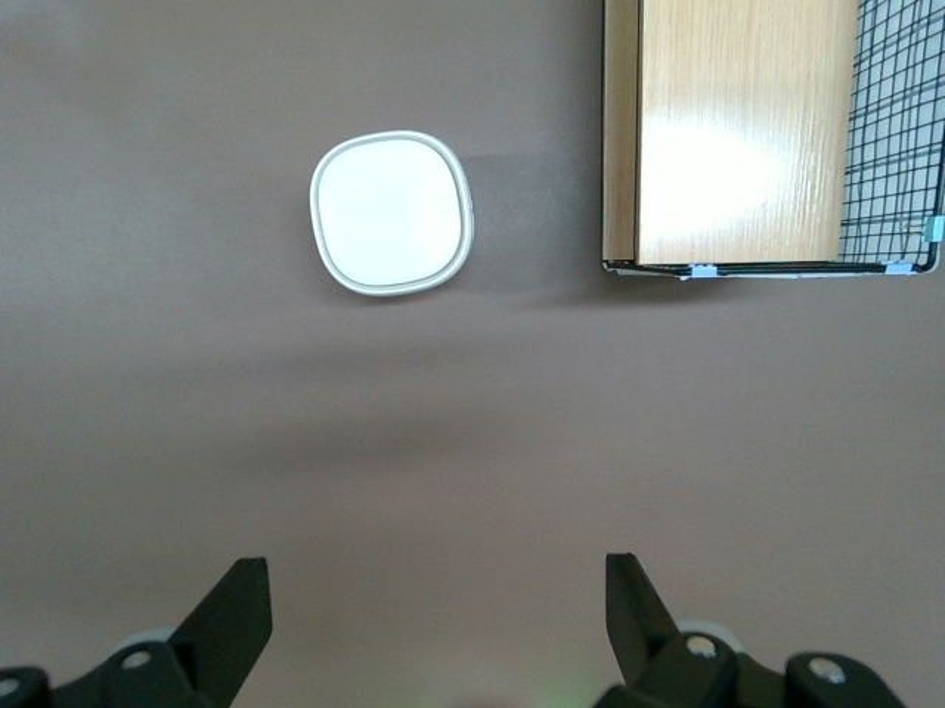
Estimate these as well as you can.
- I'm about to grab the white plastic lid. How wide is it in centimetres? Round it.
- 13 cm.
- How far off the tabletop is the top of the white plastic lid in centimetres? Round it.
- 14 cm.
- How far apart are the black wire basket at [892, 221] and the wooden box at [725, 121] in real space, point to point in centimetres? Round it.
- 13 cm.
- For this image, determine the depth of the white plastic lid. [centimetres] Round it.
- 47 cm.
